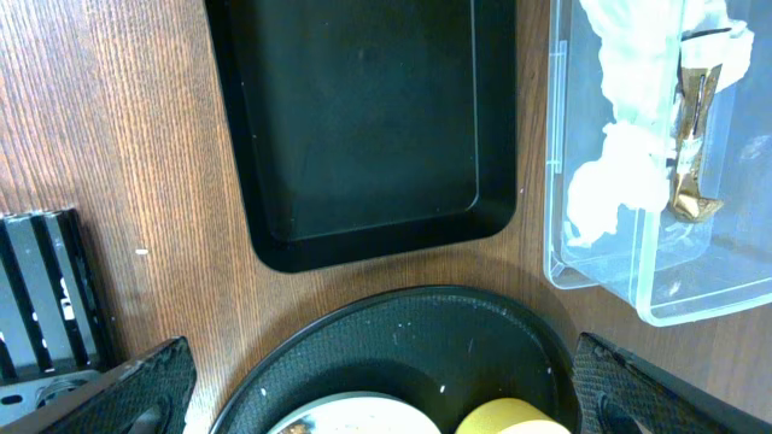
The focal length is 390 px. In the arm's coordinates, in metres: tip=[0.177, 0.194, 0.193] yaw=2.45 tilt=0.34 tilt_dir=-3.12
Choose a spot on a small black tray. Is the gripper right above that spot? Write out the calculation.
Small black tray: pixel (368, 83)
Spot straight below the gripper: (312, 200)
Gap right in the picture: about 0.041 m
Gap up in the picture: about 0.083 m
Picture right, in the arm's axes = (cos(yaw), sin(yaw)) = (cos(2.45), sin(2.45)) = (-0.770, 0.638)
Picture up, in the arm's axes = (-sin(yaw), cos(yaw)) = (-0.638, -0.770)
Move = gap right * picture right + gap up * picture up = 0.041 * (-0.770, 0.638) + 0.083 * (-0.638, -0.770) = (-0.085, -0.038) m
Target = tip + move = (0.177, 0.194) + (-0.085, -0.038) = (0.092, 0.156) m
Distance to move = sqrt((-0.085)^2 + (-0.038)^2) = 0.093 m
Lined up (within 0.02 m)? 0.093 >= 0.02, so no
